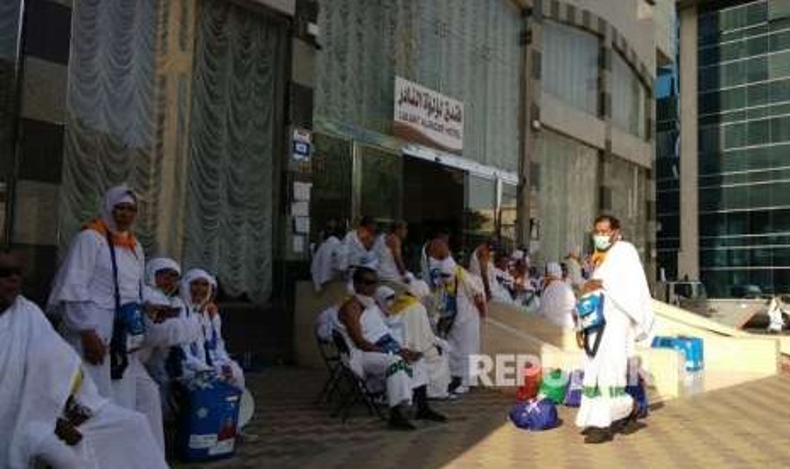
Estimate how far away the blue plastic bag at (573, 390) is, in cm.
974.2
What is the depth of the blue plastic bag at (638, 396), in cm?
864.8
